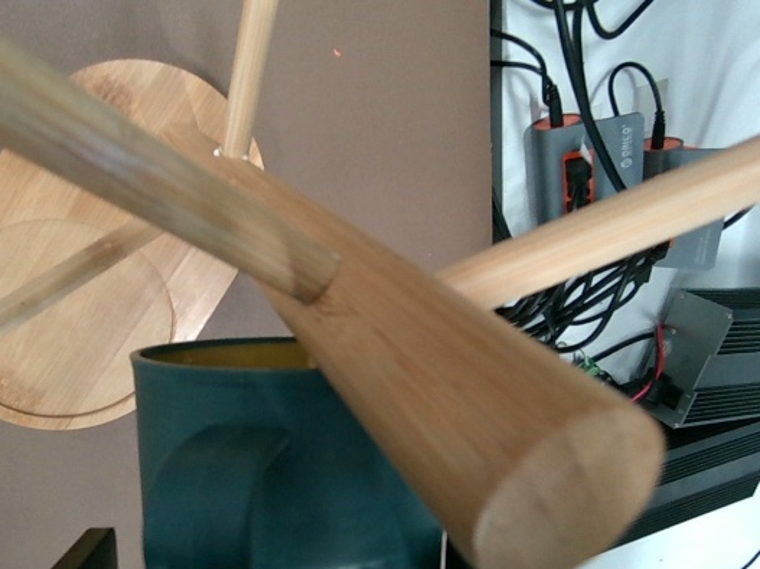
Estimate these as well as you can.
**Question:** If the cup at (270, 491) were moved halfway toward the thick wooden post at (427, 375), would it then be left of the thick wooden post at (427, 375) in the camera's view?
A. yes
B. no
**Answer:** A

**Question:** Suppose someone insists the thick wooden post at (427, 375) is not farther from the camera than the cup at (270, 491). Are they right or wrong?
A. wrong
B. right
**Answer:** B

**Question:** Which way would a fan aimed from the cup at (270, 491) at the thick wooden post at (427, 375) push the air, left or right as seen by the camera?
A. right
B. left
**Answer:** A

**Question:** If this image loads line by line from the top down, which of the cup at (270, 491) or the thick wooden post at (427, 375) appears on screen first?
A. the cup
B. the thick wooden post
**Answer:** B

